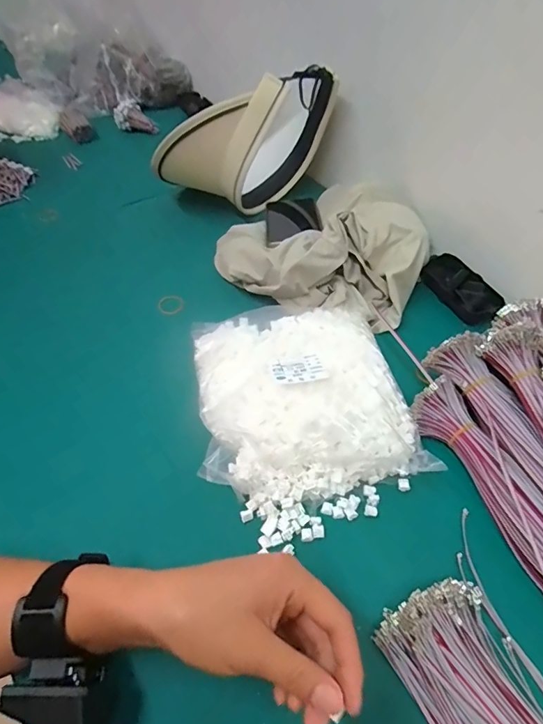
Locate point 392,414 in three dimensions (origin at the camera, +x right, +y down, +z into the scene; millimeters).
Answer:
(110, 47, 403)

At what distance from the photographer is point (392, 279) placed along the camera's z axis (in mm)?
502

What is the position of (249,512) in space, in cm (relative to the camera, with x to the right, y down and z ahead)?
(-1.8, 12.8, 37.9)

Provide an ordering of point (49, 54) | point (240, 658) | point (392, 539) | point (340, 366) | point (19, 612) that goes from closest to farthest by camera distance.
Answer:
point (240, 658)
point (19, 612)
point (392, 539)
point (340, 366)
point (49, 54)

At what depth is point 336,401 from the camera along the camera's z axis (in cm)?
39.7

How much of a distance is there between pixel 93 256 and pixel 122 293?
3.39 inches

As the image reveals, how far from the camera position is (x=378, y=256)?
0.521 meters

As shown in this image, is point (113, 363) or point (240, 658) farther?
point (113, 363)

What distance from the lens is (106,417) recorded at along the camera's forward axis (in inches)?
38.61

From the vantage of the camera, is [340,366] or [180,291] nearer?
[340,366]

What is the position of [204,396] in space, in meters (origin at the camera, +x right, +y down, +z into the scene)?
(-0.064, 0.033, 0.427)

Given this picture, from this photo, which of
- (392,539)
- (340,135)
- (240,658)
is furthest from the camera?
(340,135)

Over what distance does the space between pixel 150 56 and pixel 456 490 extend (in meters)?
1.147

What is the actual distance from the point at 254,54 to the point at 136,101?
0.268m

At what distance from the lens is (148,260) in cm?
82.8

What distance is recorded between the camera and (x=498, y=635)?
0.317 metres

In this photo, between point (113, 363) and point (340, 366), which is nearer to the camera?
point (340, 366)

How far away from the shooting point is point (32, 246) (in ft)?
2.493

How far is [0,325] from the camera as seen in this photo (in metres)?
0.793

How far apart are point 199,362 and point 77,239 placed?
0.471 metres

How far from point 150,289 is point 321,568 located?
64.8 centimetres

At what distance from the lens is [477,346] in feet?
1.337

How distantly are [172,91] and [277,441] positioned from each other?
0.895 metres
